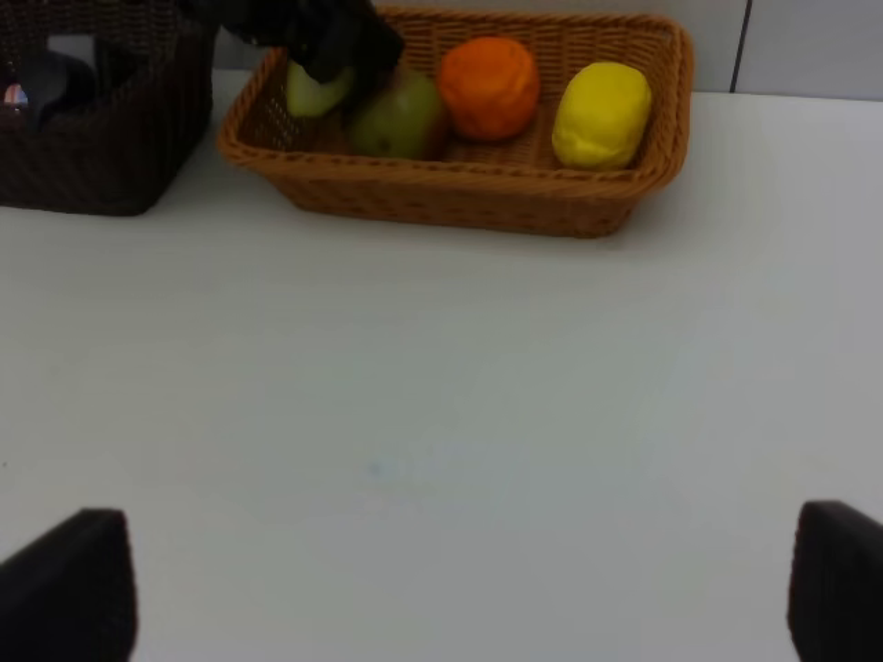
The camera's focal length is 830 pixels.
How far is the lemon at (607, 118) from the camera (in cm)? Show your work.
Physical span: about 5.6 cm
Edge pixels: (560, 107), (645, 128)
Span in pixels = sqrt((645 - 560)^2 + (128 - 107)^2) = 88 px
Depth = focal length * physical span / span in pixels = 830 * 5.6 / 88 = 52.8 cm
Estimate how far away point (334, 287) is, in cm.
54.0
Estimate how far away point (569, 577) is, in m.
0.393
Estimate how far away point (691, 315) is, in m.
0.496
